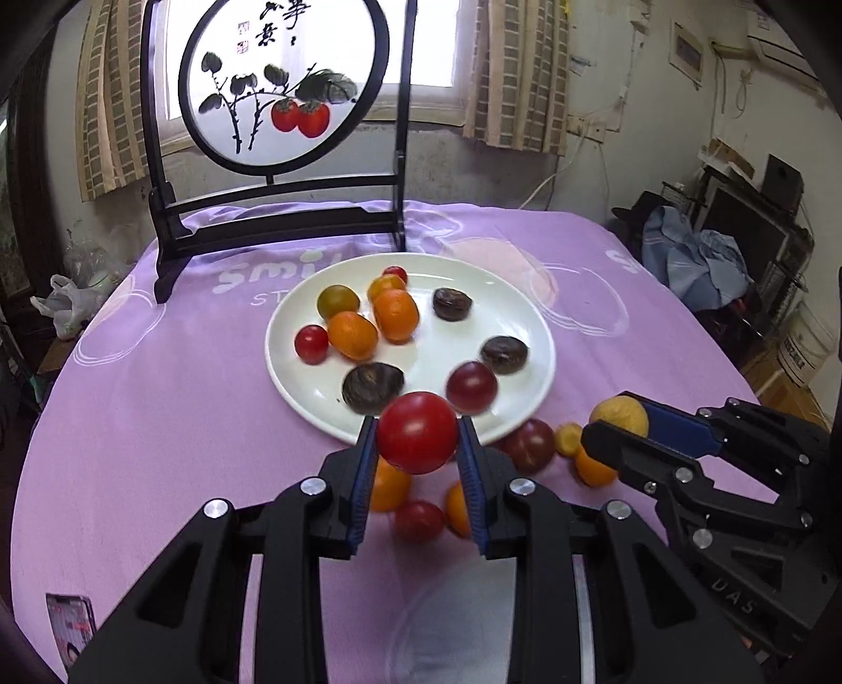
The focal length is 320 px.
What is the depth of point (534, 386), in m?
0.25
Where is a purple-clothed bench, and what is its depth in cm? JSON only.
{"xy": [158, 421], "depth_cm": 21.3}
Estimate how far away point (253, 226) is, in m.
0.39
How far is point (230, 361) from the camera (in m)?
0.27
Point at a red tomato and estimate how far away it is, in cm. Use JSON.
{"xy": [417, 433], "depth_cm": 10.5}
